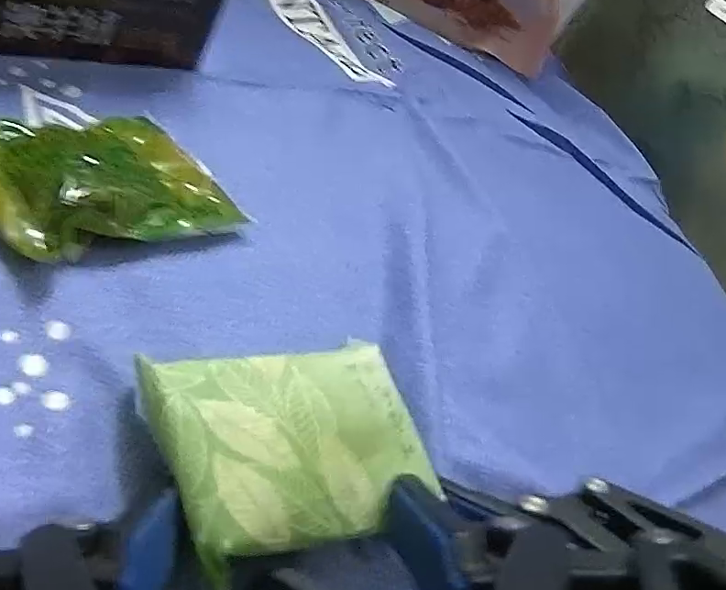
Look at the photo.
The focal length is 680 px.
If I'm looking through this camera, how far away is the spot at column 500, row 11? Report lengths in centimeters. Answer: about 52.7 cm
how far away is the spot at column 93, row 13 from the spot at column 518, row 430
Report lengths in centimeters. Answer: about 23.8 cm
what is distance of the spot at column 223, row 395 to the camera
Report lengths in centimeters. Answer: about 15.2 cm
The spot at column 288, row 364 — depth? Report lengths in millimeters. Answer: about 164 mm
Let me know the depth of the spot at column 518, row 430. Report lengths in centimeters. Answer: about 24.6 cm
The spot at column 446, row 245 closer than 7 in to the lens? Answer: no
